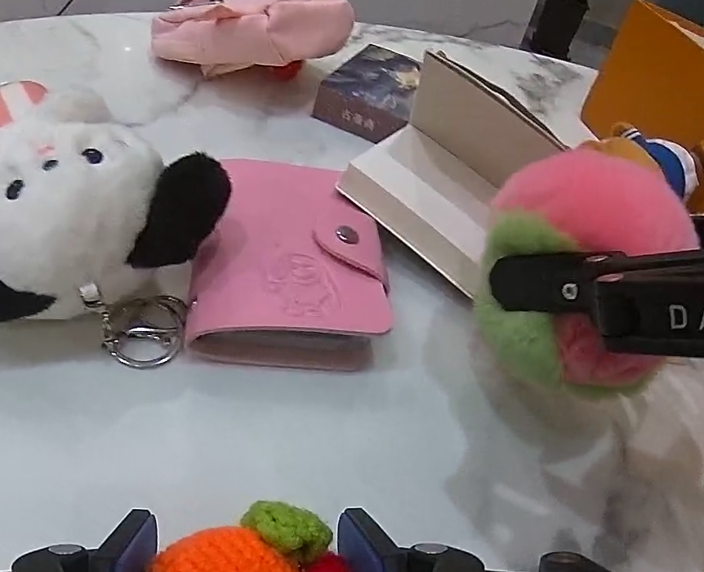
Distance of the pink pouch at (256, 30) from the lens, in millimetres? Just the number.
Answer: 306
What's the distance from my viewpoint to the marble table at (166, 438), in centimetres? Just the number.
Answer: 19.5
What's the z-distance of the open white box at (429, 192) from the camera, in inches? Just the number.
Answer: 11.1
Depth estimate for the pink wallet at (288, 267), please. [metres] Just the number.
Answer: 0.235
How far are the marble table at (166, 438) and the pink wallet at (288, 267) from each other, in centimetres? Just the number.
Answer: 8.0
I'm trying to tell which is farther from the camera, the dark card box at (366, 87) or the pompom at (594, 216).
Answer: dark card box
